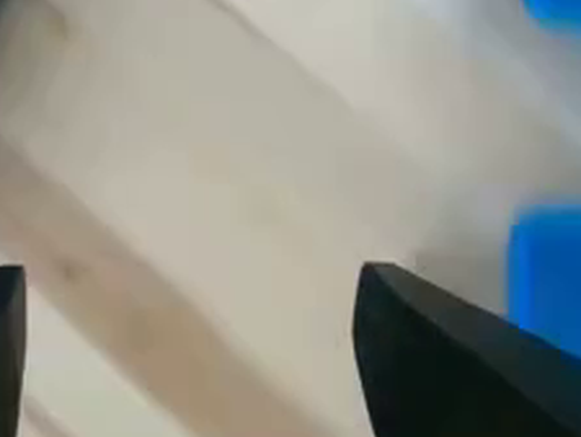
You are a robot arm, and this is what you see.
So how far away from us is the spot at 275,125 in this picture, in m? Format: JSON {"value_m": 0.32}
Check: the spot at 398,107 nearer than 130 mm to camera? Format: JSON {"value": false}
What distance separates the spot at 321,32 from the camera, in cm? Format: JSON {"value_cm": 31}
